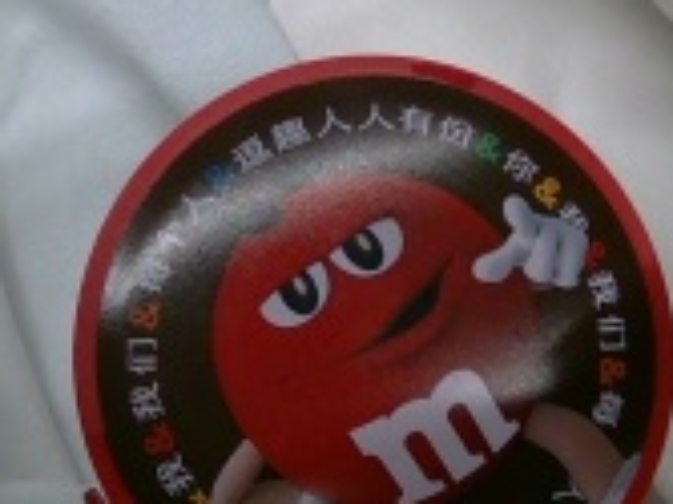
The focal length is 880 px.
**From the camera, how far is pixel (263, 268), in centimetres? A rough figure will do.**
9 centimetres

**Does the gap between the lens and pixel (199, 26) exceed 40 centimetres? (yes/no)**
no

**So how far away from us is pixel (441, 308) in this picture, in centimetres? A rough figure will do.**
9 centimetres

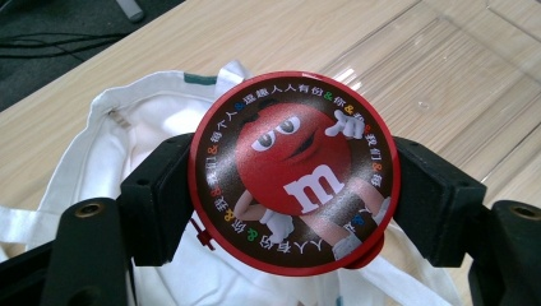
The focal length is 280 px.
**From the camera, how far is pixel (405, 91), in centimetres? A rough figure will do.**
33 centimetres

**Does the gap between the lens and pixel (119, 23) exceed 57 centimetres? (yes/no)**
yes

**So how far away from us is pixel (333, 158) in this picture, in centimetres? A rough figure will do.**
9 centimetres

